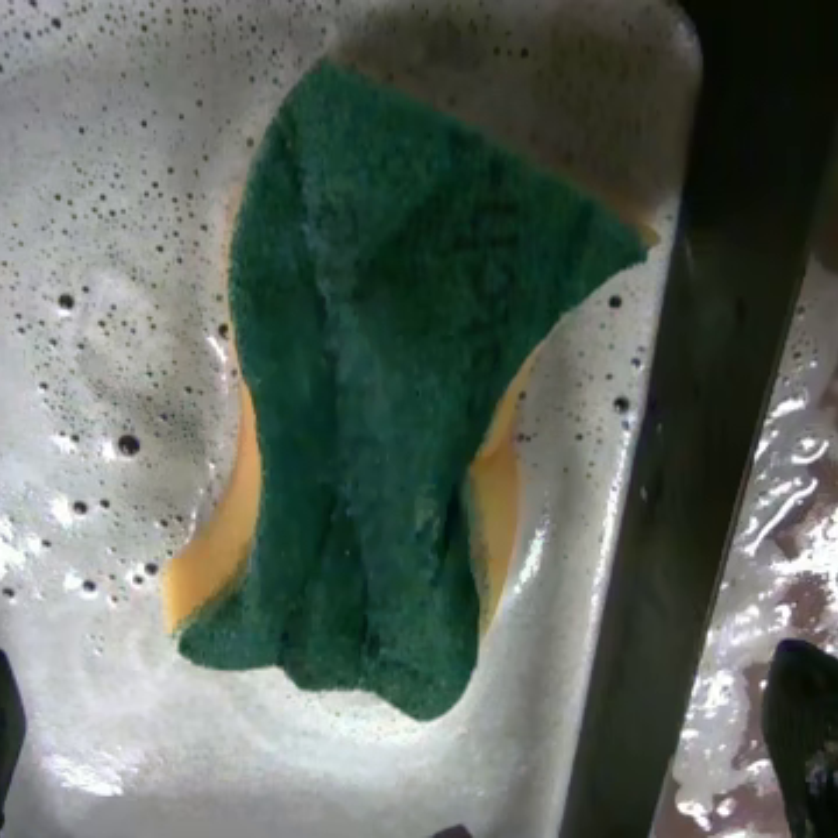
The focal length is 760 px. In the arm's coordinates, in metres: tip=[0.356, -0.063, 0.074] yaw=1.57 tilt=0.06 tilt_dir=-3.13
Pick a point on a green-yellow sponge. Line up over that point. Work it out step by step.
Green-yellow sponge: at (385, 396)
Going straight down, the gripper lands at: (395, 498)
Offset right in the picture: about -0.002 m
Offset up in the picture: about 0.020 m
Picture right, in the arm's axes = (cos(yaw), sin(yaw)) = (cos(1.57), sin(1.57)) = (0.001, 1.000)
Picture up, in the arm's axes = (-sin(yaw), cos(yaw)) = (-1.000, 0.001)
Move = offset right * picture right + offset up * picture up = -0.002 * (0.001, 1.000) + 0.020 * (-1.000, 0.001) = (-0.020, -0.002) m
Target = tip + move = (0.356, -0.063) + (-0.020, -0.002) = (0.336, -0.065) m
Distance to move = sqrt((-0.020)^2 + (-0.002)^2) = 0.02010 m
Lined up before moving (within 0.02 m)? 0.02010 >= 0.02, so no
